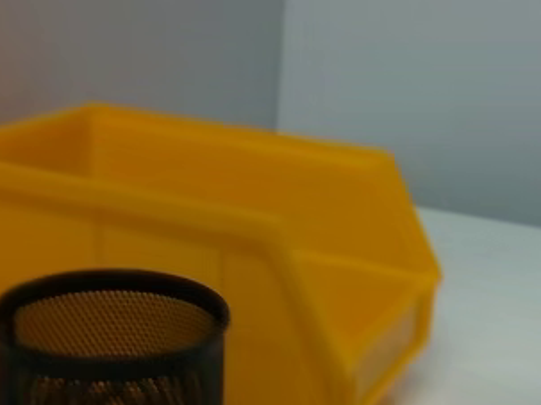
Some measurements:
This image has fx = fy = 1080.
- What distance separates point (350, 352) from the camera in centimeters? Number only.
= 45.6
- From point (531, 366), how far is point (336, 36) in centimeters? Number only.
= 40.7
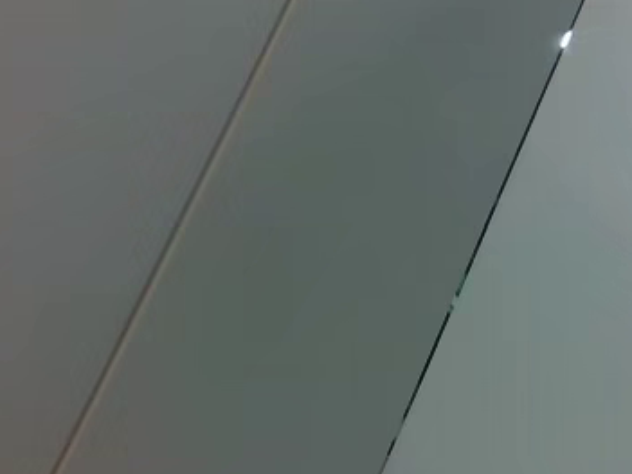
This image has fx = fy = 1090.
- What distance separates point (9, 426) from the camera in centimeters? Number only.
= 52.4
- From point (359, 226), how far is point (126, 456) in centimeters? Number only.
= 24.9
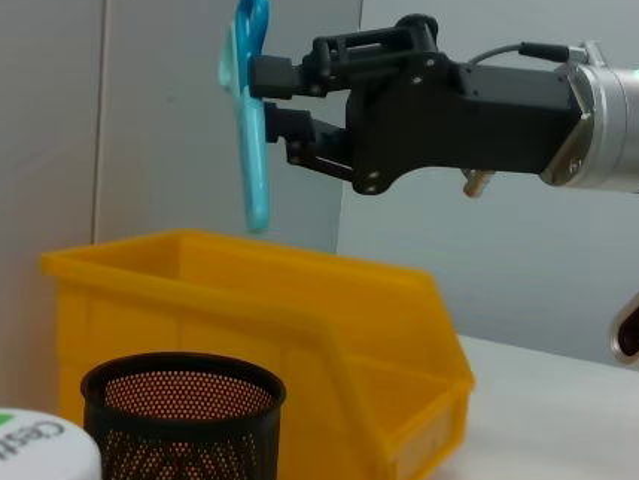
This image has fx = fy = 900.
- What distance separates point (283, 477) from the camera in centimeters? Number only.
= 45.8
- From point (312, 294), how far is point (166, 175) in centimeters? Number only.
= 14.5
